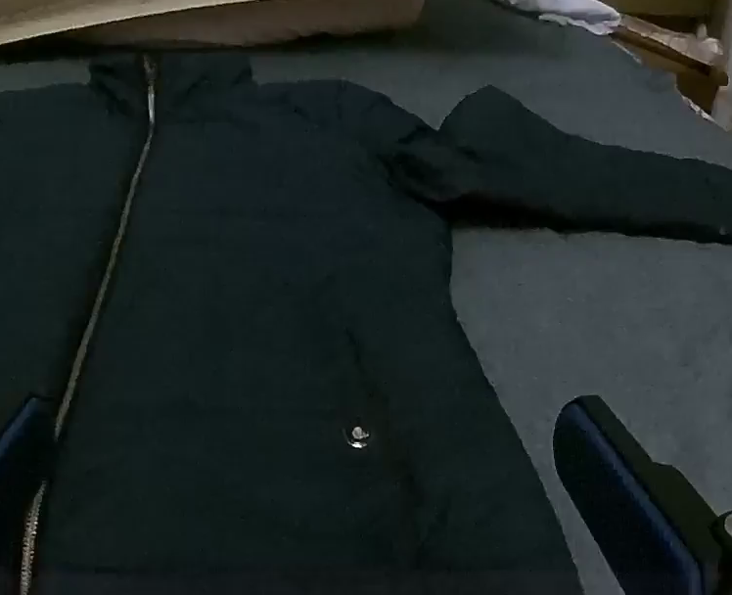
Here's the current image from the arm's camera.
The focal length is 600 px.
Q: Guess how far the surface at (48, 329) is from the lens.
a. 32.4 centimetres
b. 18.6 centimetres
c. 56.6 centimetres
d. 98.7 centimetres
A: a
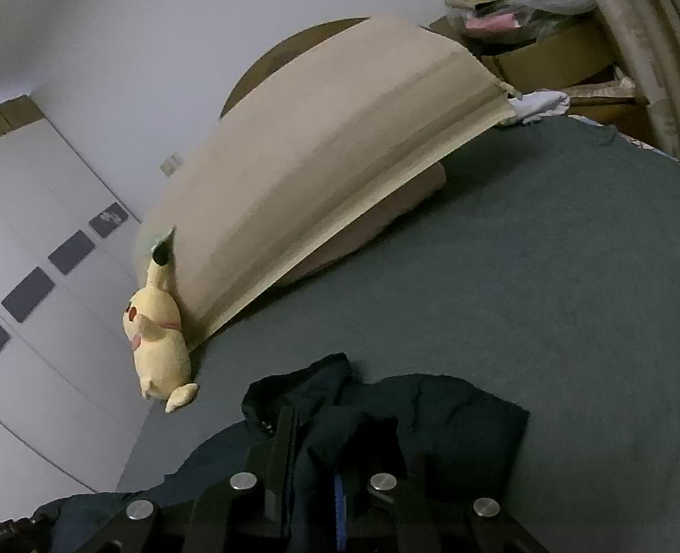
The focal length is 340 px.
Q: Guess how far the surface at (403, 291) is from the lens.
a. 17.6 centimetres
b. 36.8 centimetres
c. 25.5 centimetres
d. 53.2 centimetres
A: d
